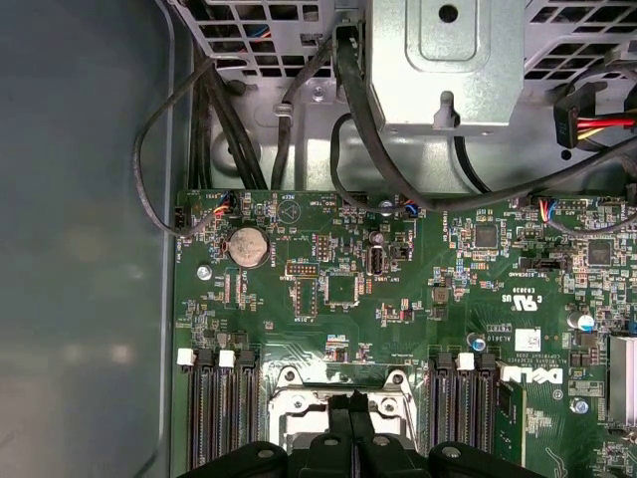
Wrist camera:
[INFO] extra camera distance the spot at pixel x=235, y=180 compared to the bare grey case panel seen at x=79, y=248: 0.088 m
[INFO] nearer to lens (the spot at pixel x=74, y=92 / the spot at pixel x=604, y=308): The spot at pixel x=74, y=92
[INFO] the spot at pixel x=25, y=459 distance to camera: 0.112 m
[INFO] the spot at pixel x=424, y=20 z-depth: 0.123 m
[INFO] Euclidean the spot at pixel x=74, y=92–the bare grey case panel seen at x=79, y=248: 0.053 m
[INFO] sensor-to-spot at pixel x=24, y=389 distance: 0.111 m
